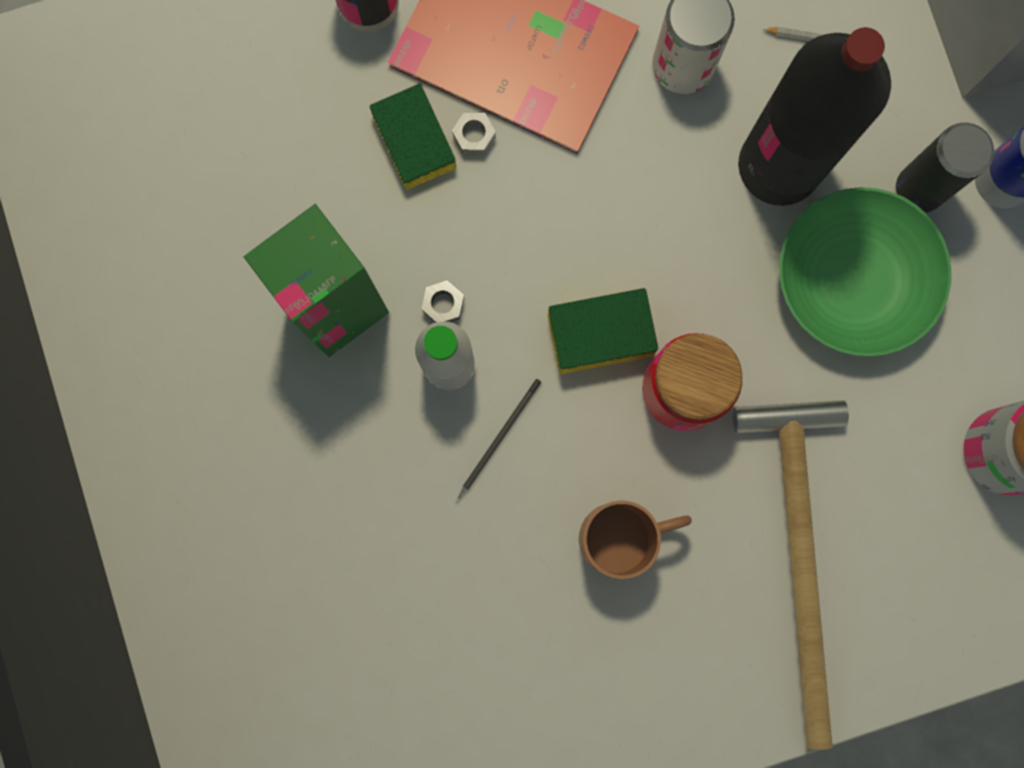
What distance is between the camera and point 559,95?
4.169 ft

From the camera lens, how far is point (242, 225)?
126.6 cm

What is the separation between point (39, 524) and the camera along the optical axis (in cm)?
109.0

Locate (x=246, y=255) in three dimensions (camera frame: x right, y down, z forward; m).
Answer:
(-0.226, -0.109, 1.046)

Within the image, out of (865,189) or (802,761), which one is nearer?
(865,189)

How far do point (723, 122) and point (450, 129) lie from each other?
0.28 m

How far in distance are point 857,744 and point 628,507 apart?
0.89 m

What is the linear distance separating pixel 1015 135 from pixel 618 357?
435 millimetres

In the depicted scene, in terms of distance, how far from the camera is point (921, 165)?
1.19 metres

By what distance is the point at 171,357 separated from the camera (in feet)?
4.10

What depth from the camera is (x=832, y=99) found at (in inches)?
39.83

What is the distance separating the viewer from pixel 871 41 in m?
0.96

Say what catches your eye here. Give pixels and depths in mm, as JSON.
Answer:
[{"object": "jar", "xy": [692, 382], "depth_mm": 1136}, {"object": "bottle", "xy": [815, 115], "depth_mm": 1031}]

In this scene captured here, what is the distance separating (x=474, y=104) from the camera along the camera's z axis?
128.0 centimetres

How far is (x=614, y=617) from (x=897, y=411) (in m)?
0.35

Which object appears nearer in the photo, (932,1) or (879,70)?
(879,70)

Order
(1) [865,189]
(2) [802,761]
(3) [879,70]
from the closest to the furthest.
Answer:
(3) [879,70]
(1) [865,189]
(2) [802,761]

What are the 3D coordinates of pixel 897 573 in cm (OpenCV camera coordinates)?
(38.3, 18.8, 122.2)
